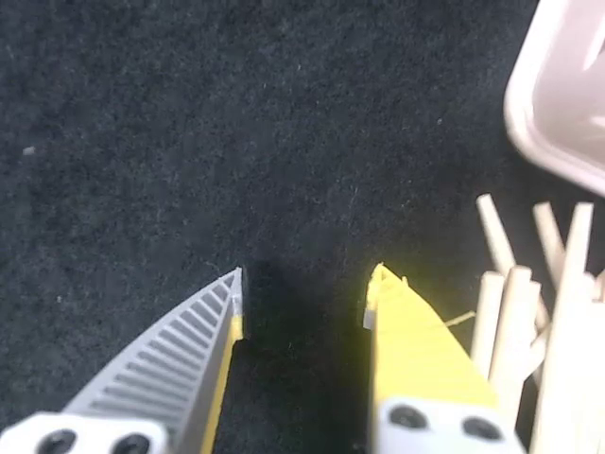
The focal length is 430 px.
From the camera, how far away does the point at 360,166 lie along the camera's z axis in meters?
0.13

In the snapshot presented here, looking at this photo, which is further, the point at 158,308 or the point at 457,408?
the point at 158,308

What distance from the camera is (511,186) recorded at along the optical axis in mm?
138

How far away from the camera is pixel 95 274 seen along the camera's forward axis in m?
0.13

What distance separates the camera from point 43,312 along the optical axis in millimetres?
126

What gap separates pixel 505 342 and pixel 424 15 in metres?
0.10

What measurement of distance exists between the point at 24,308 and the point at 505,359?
5.59 inches

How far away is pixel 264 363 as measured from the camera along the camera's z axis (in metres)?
0.13

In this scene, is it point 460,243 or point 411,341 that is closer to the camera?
point 411,341

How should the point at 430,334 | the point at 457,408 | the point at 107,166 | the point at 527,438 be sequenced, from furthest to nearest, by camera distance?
the point at 527,438
the point at 107,166
the point at 430,334
the point at 457,408

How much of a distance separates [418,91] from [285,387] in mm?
101

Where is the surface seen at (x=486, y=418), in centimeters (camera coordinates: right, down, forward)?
(3.3, 3.4, 7.4)

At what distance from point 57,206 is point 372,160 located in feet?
0.31

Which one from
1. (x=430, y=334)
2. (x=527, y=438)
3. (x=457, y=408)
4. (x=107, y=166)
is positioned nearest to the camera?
(x=457, y=408)

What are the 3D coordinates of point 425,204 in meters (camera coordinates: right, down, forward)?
(0.042, -0.005, 0.135)

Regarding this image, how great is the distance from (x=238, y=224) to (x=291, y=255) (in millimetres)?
19

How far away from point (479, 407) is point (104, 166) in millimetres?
111

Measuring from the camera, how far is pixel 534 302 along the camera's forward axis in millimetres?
130

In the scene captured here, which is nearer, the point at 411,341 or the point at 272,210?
the point at 411,341

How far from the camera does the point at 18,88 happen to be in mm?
119

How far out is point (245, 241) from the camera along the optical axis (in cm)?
13.0

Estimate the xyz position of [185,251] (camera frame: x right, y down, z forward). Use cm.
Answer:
(-3.2, 0.9, 12.8)

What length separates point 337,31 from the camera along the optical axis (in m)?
0.13
